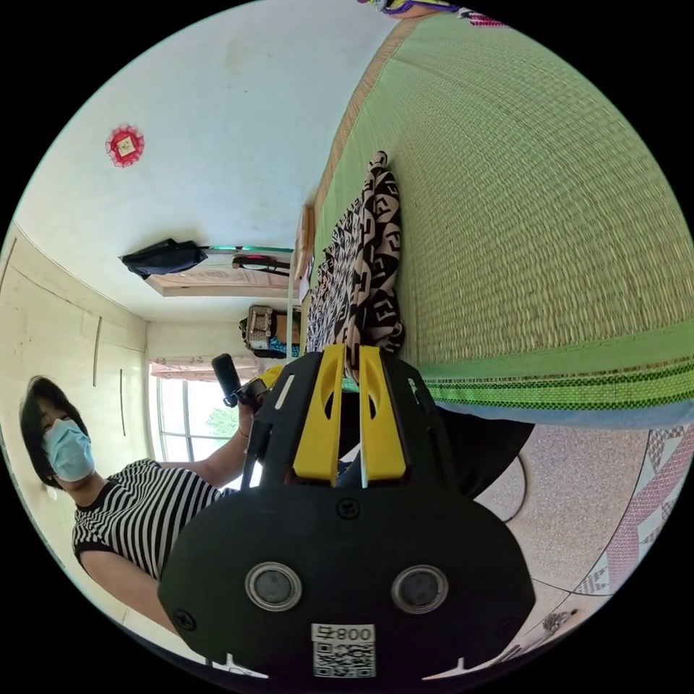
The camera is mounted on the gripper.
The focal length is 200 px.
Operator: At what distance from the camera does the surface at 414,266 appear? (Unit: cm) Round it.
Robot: 20 cm
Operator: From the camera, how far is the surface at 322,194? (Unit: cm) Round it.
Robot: 85 cm
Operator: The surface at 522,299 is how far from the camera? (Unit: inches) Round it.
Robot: 3 in
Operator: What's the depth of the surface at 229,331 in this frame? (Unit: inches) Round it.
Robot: 122 in
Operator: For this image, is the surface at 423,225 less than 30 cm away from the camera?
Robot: yes
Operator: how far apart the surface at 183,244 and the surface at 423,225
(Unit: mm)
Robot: 1854 mm
